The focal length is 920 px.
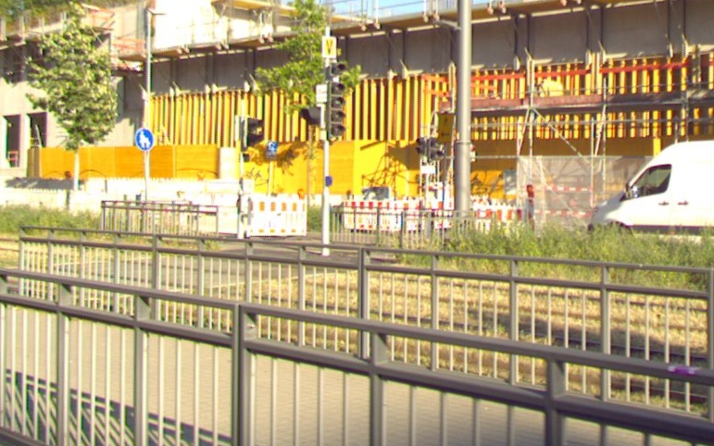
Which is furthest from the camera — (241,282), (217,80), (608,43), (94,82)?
(217,80)

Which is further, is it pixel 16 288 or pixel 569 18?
pixel 569 18

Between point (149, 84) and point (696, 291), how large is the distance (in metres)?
42.2

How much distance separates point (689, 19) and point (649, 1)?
161 centimetres

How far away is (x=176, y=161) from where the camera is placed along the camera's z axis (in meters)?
36.5

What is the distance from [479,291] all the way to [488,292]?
0.35m

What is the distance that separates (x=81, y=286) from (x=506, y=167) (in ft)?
68.5

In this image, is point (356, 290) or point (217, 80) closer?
point (356, 290)

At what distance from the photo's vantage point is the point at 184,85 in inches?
1896

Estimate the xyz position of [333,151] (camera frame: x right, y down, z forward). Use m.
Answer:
(-0.83, -2.65, 35.22)

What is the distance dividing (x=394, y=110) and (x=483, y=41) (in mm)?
5782

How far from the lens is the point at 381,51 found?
3838 cm

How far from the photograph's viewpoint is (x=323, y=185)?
35.6 m

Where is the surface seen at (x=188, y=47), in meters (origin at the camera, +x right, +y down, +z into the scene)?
(-8.14, -8.33, 45.29)

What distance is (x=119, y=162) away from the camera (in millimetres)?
39055

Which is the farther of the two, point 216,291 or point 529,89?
point 529,89

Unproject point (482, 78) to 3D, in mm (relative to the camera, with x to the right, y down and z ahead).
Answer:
(4878, -5435, 35110)

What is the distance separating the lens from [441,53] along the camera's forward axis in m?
36.3

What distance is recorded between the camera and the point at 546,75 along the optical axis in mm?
28820

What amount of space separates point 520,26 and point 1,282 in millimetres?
24845

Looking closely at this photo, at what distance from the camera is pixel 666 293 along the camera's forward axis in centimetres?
1196

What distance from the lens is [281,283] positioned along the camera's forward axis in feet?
42.8

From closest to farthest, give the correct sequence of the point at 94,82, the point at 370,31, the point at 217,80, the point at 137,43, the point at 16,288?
1. the point at 16,288
2. the point at 94,82
3. the point at 370,31
4. the point at 217,80
5. the point at 137,43
